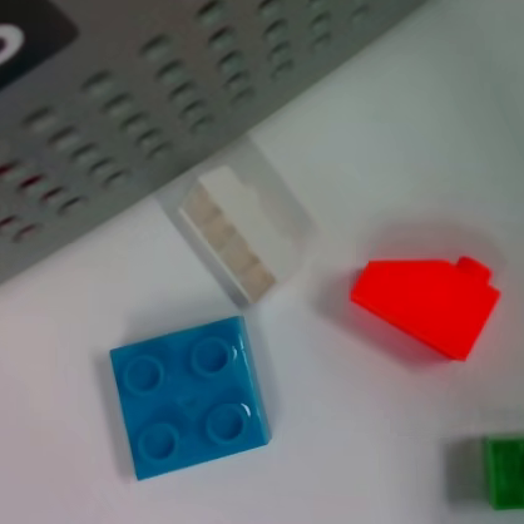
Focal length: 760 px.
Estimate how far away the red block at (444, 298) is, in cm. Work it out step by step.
Physical size ≈ 2.8 cm
Endpoints: (380, 261), (484, 321)
Size in the image = sqrt((484 - 380)^2 + (321 - 261)^2) = 120 px
Depth = focal length * physical size / size in the image = 760 * 2.8 / 120 = 17.7 cm
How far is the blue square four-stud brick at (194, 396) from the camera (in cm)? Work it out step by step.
Physical size ≈ 3.1 cm
Endpoints: (124, 415), (256, 380)
Size in the image = sqrt((256 - 124)^2 + (415 - 380)^2) = 137 px
Depth = focal length * physical size / size in the image = 760 * 3.1 / 137 = 17.2 cm
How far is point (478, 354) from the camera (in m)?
0.19
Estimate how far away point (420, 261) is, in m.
0.18
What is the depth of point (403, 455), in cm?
18.7
